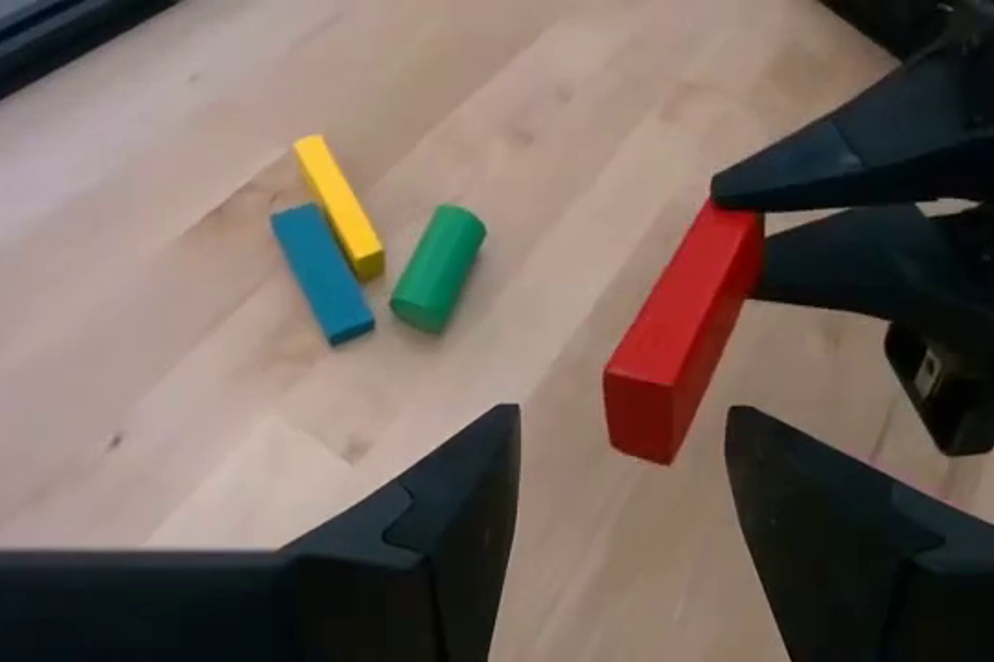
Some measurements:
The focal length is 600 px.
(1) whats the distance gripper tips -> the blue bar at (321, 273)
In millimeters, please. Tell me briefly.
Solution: Around 228 mm to the blue bar at (321, 273).
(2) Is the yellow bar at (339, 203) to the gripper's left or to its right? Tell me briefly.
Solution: Left!
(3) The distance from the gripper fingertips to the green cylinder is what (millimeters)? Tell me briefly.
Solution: Around 207 mm to the green cylinder.
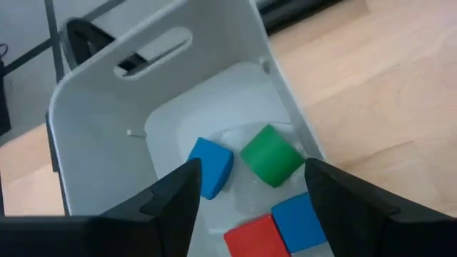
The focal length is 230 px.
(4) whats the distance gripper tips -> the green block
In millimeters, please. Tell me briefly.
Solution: Around 45 mm to the green block.
